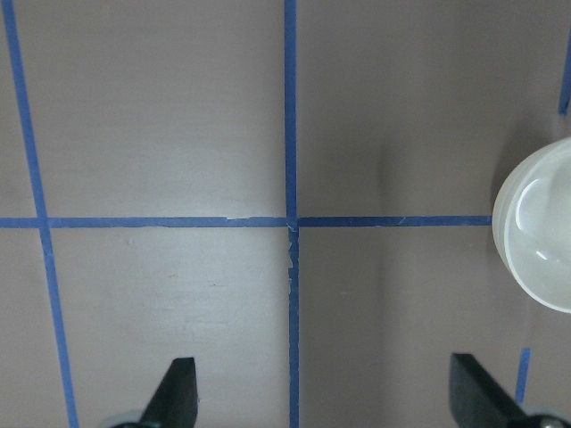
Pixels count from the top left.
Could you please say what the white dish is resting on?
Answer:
The white dish is resting on a flat grey surface marked with lines.
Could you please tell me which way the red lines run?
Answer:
The lines are blue, not red.
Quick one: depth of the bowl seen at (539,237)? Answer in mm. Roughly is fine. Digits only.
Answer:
392
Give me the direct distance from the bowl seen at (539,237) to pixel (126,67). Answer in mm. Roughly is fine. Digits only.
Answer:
410
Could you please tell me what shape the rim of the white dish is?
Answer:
The visible part of its rim is rounded.
